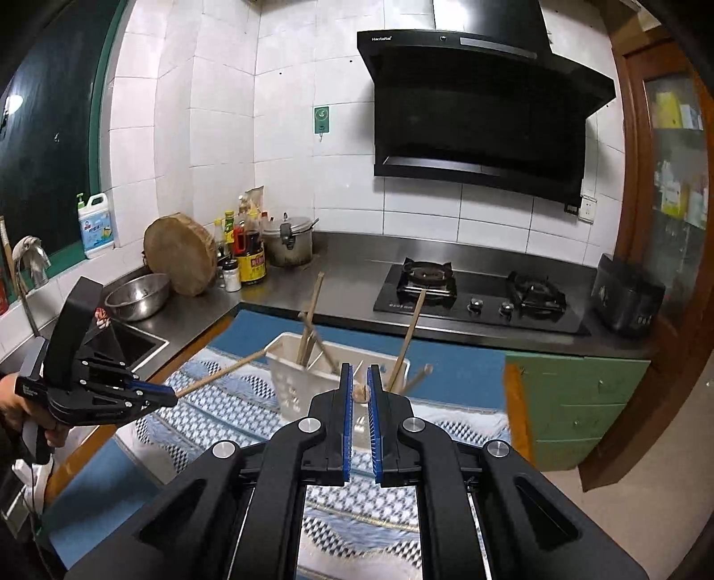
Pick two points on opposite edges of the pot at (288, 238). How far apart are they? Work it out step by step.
Real size ~ 20.8 cm
Opposite edges: (283, 266), (292, 218)
Size in pixels = sqrt((292 - 283)**2 + (266 - 218)**2) = 49 px
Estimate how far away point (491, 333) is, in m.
0.71
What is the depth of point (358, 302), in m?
0.87
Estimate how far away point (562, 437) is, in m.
0.78
